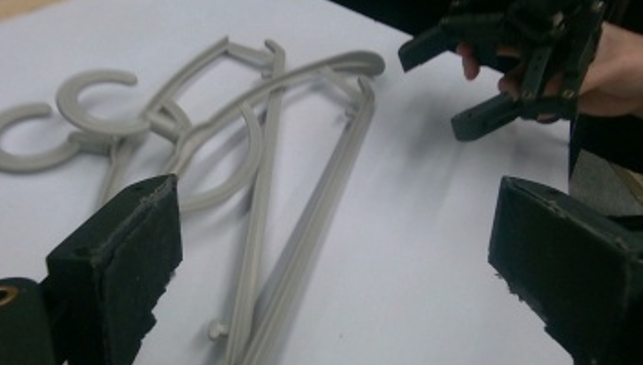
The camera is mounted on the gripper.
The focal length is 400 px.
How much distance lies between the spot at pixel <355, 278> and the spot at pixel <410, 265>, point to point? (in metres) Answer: 0.042m
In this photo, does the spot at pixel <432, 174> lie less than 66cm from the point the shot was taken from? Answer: Yes
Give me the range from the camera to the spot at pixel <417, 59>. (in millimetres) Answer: 344mm
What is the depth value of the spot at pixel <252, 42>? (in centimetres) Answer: 40.6cm
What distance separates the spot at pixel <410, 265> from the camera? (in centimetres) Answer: 26.7cm
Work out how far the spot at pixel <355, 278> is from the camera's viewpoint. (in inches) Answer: 9.9in
